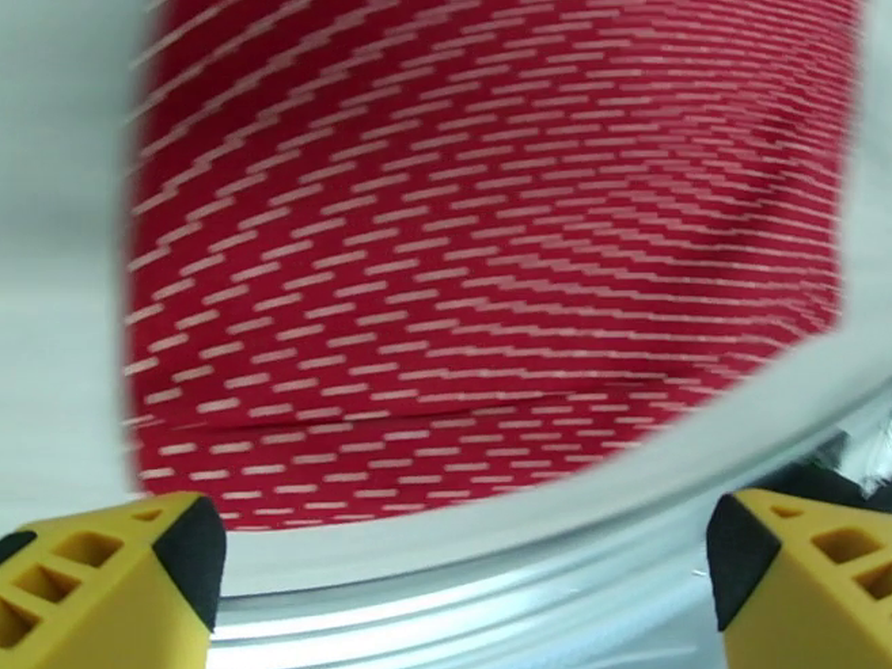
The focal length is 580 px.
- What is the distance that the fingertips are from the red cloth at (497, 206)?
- 13.4 centimeters
